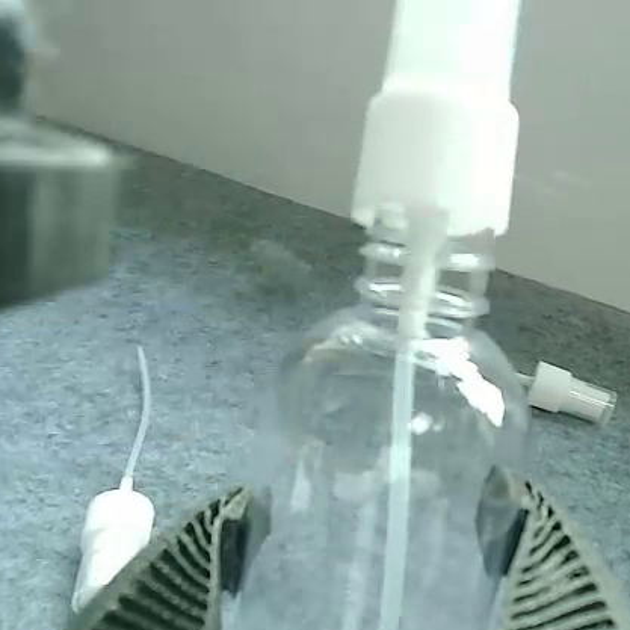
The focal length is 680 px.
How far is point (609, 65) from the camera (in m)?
0.389
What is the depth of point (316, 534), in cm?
12.3
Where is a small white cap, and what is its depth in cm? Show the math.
Location: (556, 392)
Edge pixels: (533, 382), (613, 409)
Size in the image = √((613 − 533)² + (409 − 382)²) = 84 px
Real size ≈ 4.1 cm
Distance from the camera = focal length × real size ÷ size in the image = 680 × 4.1 ÷ 84 = 33.2 cm
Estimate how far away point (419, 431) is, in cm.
11.4
